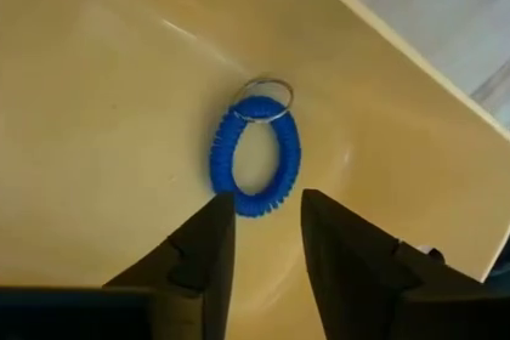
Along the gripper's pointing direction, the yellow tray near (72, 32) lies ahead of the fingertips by four centimetres.
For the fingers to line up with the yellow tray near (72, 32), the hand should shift six centimetres left.
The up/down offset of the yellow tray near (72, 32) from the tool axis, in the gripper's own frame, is four centimetres up.
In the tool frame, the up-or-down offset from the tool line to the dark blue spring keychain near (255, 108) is one centimetre up.
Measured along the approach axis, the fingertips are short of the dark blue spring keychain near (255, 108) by seven centimetres.
